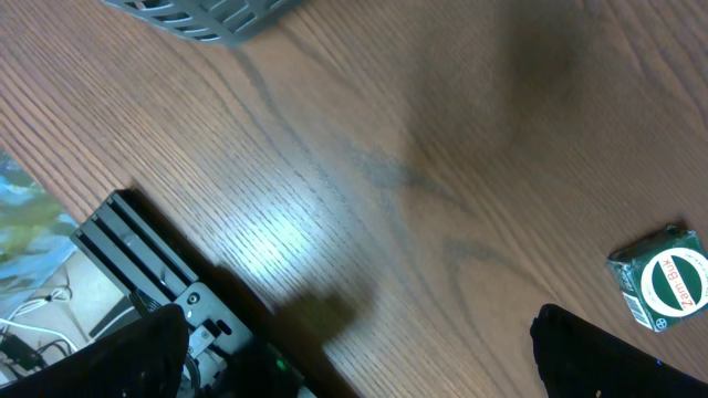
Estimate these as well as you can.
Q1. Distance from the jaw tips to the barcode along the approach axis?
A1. 0.159 m

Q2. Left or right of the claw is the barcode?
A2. Right

